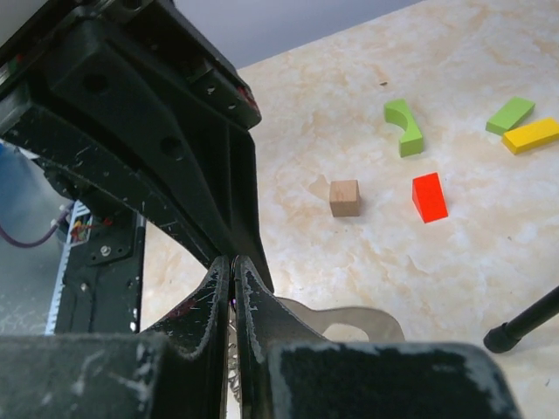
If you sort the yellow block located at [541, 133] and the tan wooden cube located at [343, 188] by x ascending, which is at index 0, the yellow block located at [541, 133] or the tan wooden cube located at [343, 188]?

The tan wooden cube.

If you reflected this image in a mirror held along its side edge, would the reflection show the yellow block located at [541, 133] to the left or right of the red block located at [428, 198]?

Left.

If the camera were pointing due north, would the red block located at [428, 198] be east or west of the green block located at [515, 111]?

West.

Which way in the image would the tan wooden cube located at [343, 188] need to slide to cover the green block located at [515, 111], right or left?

Right.

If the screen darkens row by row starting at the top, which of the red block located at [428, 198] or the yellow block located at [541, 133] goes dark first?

The yellow block.

